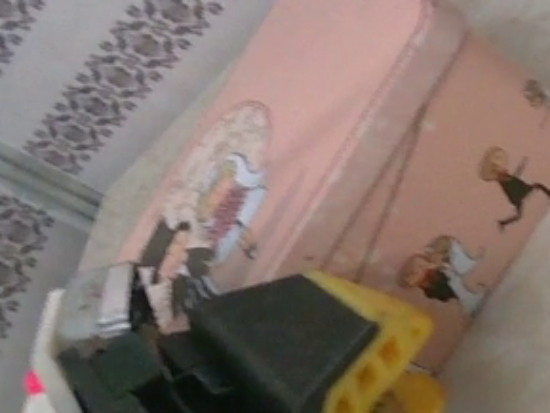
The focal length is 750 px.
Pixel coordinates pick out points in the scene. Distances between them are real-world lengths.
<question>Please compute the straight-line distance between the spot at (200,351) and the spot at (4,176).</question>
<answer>About 77.7 centimetres, straight-line.</answer>
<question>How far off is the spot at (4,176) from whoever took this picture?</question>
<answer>The spot at (4,176) sits about 93.4 centimetres away.</answer>
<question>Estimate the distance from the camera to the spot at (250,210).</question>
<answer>The spot at (250,210) sits about 29.0 centimetres away.</answer>
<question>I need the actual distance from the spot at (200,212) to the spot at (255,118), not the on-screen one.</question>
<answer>About 4.8 centimetres.</answer>
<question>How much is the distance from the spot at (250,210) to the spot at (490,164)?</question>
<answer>Approximately 9.2 centimetres.</answer>
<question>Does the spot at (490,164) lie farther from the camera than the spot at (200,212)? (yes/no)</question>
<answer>no</answer>
